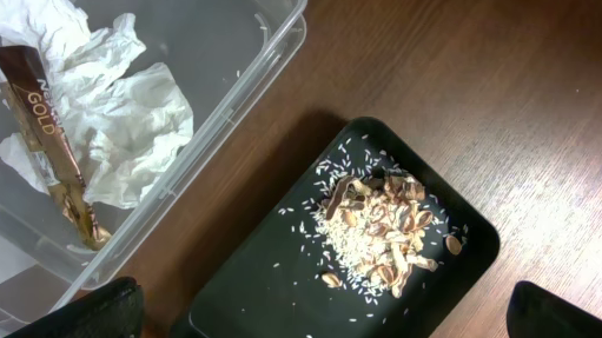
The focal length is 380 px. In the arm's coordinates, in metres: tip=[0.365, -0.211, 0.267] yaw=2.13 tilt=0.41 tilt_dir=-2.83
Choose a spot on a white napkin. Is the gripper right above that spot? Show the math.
White napkin: pixel (126, 117)
Going straight down, the gripper lands at: (295, 187)
Offset right in the picture ≈ -0.144 m
Offset up in the picture ≈ 0.063 m
Picture right, in the arm's axes = (cos(yaw), sin(yaw)) = (cos(2.13), sin(2.13)) = (-0.531, 0.848)
Picture up, in the arm's axes = (-sin(yaw), cos(yaw)) = (-0.848, -0.531)
Move = offset right * picture right + offset up * picture up = -0.144 * (-0.531, 0.848) + 0.063 * (-0.848, -0.531) = (0.023, -0.156) m
Target = tip + move = (0.365, -0.211) + (0.023, -0.156) = (0.388, -0.367) m
Length of the move = sqrt(0.023^2 + (-0.156)^2) = 0.158 m
Lined up (within 0.02 m)? 0.158 >= 0.02, so no
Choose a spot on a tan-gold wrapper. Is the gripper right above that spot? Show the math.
Tan-gold wrapper: pixel (15, 65)
Going straight down, the gripper lands at: (295, 187)
Offset right in the picture ≈ -0.206 m
Offset up in the picture ≈ 0.097 m
Picture right, in the arm's axes = (cos(yaw), sin(yaw)) = (cos(2.13), sin(2.13)) = (-0.531, 0.848)
Picture up, in the arm's axes = (-sin(yaw), cos(yaw)) = (-0.848, -0.531)
Move = offset right * picture right + offset up * picture up = -0.206 * (-0.531, 0.848) + 0.097 * (-0.848, -0.531) = (0.027, -0.226) m
Target = tip + move = (0.365, -0.211) + (0.027, -0.226) = (0.392, -0.437) m
Length of the move = sqrt(0.027^2 + (-0.226)^2) = 0.228 m
Lined up (within 0.02 m)? 0.228 >= 0.02, so no
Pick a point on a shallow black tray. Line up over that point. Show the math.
Shallow black tray: pixel (251, 318)
Going straight down, the gripper lands at: (295, 187)
Offset right in the picture ≈ -0.042 m
Offset up in the picture ≈ -0.128 m
Picture right, in the arm's axes = (cos(yaw), sin(yaw)) = (cos(2.13), sin(2.13)) = (-0.531, 0.848)
Picture up, in the arm's axes = (-sin(yaw), cos(yaw)) = (-0.848, -0.531)
Move = offset right * picture right + offset up * picture up = -0.042 * (-0.531, 0.848) + (-0.128) * (-0.848, -0.531) = (0.131, 0.032) m
Target = tip + move = (0.365, -0.211) + (0.131, 0.032) = (0.496, -0.179) m
Length of the move = sqrt(0.131^2 + 0.032^2) = 0.135 m
Lined up to begin with (within 0.02 m)? 0.135 >= 0.02, so no
